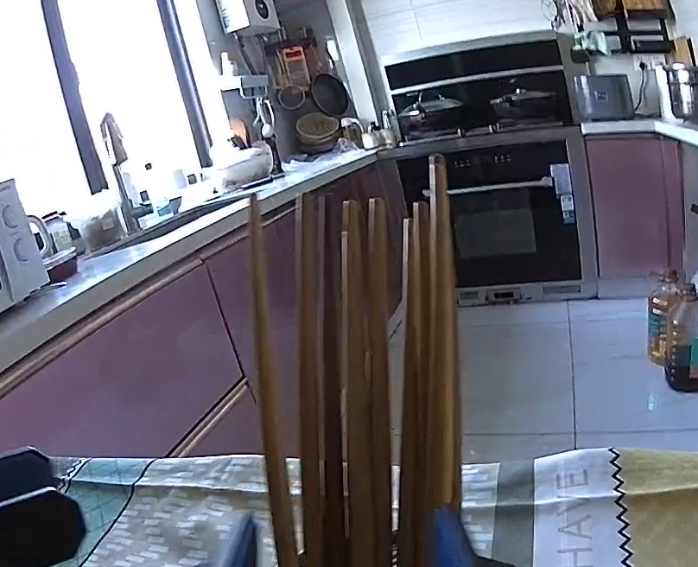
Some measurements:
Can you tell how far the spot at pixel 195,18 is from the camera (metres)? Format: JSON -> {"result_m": 2.18}
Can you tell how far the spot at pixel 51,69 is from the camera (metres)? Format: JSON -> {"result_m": 1.57}
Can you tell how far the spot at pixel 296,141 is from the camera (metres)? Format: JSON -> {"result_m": 2.75}
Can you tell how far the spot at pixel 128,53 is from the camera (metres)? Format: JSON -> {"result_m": 1.97}
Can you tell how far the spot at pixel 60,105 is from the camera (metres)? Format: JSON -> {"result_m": 1.60}
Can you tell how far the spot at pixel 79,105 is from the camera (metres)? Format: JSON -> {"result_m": 1.67}
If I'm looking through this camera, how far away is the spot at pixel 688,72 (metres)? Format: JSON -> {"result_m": 1.56}
